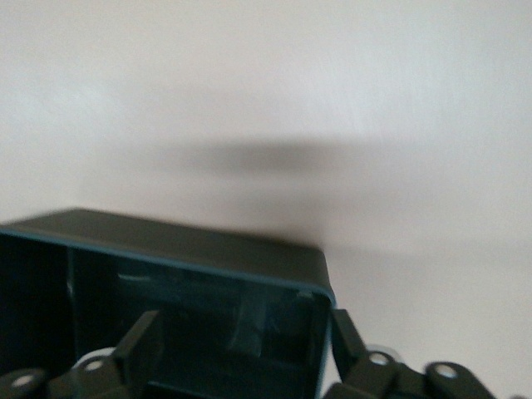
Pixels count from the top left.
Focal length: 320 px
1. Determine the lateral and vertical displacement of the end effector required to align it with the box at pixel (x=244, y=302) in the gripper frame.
1.3cm left; 7.1cm down.
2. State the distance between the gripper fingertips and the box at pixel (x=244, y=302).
Roughly 19.1cm.
